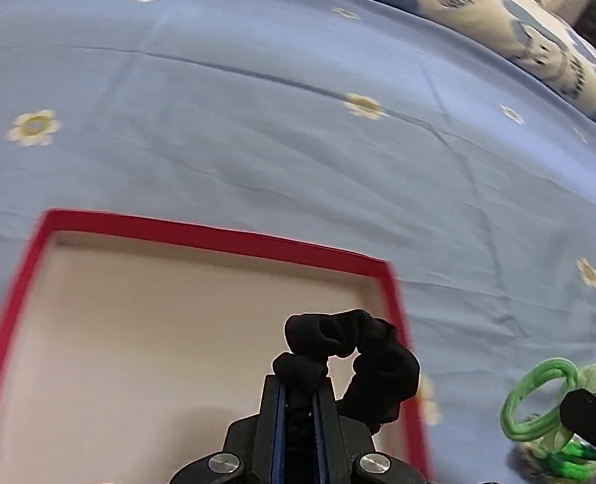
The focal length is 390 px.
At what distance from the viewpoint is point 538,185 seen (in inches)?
17.31

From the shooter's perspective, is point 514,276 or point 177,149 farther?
point 514,276

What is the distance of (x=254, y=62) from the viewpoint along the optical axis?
1.268ft

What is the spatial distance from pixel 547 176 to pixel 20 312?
60.2 cm

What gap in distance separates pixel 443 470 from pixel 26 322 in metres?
0.248

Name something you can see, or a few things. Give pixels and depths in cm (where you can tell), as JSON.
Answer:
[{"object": "green tie", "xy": [540, 401]}, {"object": "red-rimmed box", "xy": [213, 239], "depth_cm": 21.7}, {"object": "black scrunchie", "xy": [365, 357]}, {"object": "blue flowered bedsheet", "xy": [250, 140], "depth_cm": 30.9}]

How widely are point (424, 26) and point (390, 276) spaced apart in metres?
0.639

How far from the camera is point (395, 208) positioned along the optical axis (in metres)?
0.311

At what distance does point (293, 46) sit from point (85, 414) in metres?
0.440

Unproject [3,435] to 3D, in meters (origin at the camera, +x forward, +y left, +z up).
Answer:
(0.127, 0.140, -0.085)

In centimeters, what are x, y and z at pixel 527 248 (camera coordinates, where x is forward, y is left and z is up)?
(34.6, -23.2, -0.1)

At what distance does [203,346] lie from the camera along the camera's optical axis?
194mm

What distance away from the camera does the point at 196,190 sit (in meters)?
0.263

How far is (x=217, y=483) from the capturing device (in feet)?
0.216

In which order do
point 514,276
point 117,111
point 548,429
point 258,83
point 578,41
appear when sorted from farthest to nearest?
point 578,41 > point 258,83 > point 514,276 > point 117,111 > point 548,429

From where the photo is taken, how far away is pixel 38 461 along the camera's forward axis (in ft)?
0.421

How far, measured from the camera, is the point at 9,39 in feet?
1.044
